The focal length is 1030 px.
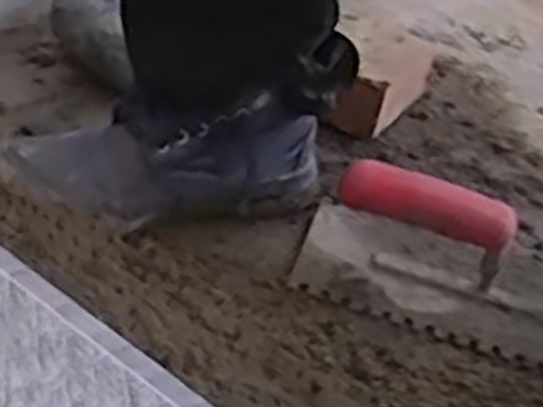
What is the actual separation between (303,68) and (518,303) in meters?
0.226

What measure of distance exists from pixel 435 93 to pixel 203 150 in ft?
1.112

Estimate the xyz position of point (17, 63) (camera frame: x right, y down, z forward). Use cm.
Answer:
(-22.4, -12.4, 89.7)

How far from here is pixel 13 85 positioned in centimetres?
86.3

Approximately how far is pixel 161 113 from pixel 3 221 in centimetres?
14.2

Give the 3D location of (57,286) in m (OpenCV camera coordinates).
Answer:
(-0.120, 0.046, 0.567)

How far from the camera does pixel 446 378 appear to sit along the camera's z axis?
0.682 metres

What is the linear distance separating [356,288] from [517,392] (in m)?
0.126

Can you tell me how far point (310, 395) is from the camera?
0.572m

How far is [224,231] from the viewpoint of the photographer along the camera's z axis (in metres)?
0.748

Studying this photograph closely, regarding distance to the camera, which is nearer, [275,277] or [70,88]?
[275,277]

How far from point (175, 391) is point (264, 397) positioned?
5.3 cm

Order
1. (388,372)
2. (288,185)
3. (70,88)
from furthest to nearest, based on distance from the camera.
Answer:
1. (70,88)
2. (288,185)
3. (388,372)

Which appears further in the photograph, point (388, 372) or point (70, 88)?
point (70, 88)

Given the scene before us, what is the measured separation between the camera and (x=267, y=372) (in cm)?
58.0

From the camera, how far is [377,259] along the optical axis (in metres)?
0.757

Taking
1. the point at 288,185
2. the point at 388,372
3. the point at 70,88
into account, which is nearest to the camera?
the point at 388,372

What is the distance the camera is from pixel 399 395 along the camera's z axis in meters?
0.631

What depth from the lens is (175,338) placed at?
21.83 inches

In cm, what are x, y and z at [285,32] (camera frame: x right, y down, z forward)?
(0.8, -10.7, 66.7)

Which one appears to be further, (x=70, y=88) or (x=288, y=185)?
(x=70, y=88)

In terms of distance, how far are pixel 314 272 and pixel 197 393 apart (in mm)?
242

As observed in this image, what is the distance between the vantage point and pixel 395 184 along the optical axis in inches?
27.90
